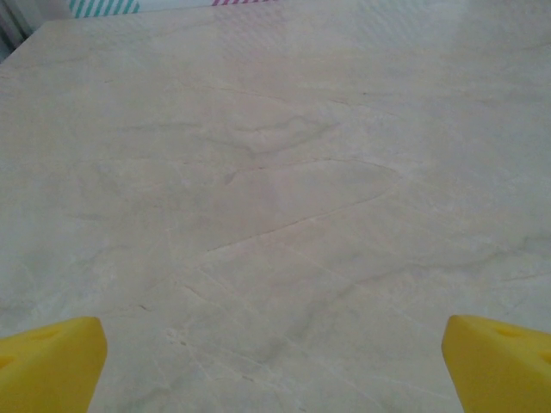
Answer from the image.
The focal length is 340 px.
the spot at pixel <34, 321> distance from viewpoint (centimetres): 15.7
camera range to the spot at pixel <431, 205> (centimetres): 18.1
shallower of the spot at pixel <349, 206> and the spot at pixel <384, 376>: spot at pixel <384, 376>
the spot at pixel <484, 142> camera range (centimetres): 20.9
